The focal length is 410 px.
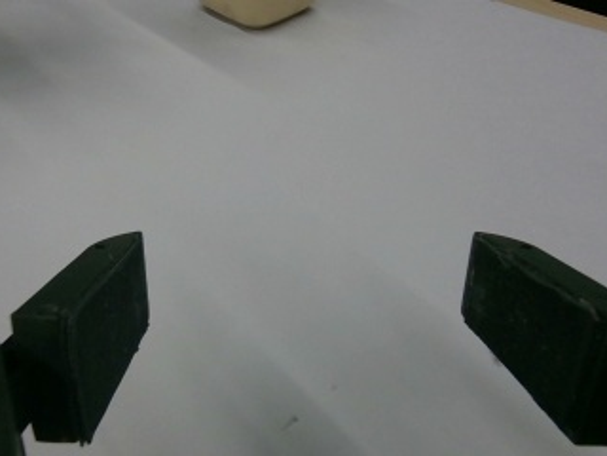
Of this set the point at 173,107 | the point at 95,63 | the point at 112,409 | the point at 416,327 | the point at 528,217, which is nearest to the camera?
the point at 112,409

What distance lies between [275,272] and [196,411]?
0.062 m

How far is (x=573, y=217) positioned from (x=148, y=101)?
240 millimetres

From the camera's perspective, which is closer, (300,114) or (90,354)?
(90,354)

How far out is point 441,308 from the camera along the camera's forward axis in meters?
0.170

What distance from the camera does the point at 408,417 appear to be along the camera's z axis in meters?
0.142

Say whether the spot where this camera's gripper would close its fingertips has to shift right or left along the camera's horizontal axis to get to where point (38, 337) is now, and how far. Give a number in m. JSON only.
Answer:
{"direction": "left", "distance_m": 0.040}

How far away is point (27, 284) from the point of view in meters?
0.161

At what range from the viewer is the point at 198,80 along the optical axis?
0.873 feet

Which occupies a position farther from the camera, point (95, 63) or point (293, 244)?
point (95, 63)

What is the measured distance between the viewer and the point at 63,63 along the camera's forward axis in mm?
271

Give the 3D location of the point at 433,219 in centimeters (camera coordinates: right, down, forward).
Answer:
(6.1, -0.4, 20.1)

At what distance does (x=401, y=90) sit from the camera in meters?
0.273

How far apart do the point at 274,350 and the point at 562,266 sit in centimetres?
9.9

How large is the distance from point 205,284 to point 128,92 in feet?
0.511

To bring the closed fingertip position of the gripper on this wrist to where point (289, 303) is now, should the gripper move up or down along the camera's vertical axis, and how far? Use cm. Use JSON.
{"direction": "down", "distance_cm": 2.4}

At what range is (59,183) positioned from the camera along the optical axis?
0.651 feet

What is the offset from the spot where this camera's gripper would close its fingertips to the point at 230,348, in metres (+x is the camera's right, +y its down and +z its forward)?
(-0.026, 0.038, 0.039)

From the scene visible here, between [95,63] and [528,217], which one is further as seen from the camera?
[95,63]

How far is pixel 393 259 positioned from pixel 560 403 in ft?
0.357

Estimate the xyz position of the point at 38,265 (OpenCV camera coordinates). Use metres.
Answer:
(-0.113, 0.016, 0.167)

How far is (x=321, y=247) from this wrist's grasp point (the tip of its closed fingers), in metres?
0.073

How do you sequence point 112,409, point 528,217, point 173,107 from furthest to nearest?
point 173,107, point 528,217, point 112,409

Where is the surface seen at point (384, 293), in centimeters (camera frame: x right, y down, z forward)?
(3.3, 2.7, 17.3)

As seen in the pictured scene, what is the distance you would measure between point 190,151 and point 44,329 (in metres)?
0.172

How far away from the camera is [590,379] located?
0.071 meters

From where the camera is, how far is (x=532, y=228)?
20.1cm
